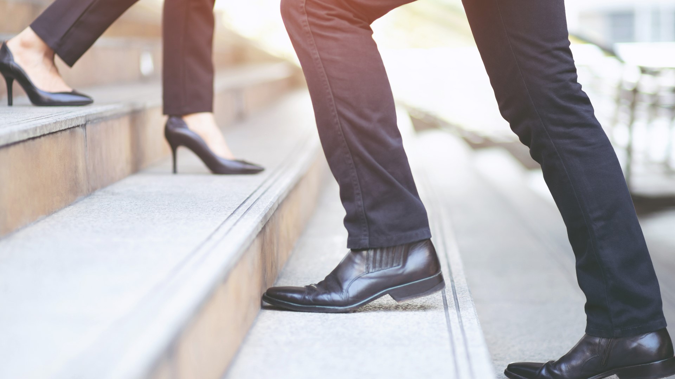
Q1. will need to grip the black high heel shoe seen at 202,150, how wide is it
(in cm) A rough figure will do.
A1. ~10cm

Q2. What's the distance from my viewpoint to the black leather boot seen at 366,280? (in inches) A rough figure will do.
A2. ~54in

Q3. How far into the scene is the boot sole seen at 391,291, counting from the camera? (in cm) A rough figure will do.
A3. ~137cm

